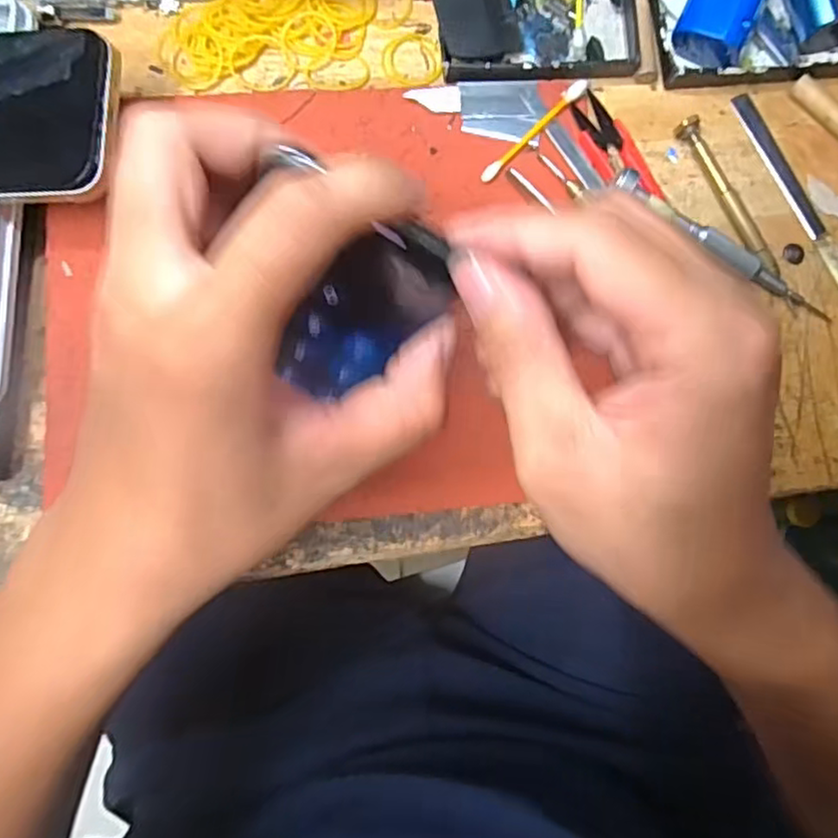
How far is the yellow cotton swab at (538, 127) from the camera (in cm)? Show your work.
Opposite edges: (483, 183), (587, 81)
True size ≈ 7.1 cm
Apparent size = sqrt((587 - 483)^2 + (183 - 81)^2) = 146 px
Focal length ≈ 660 px
Distance = focal length * true size / apparent size = 660 * 7.1 / 146 = 32.1 cm
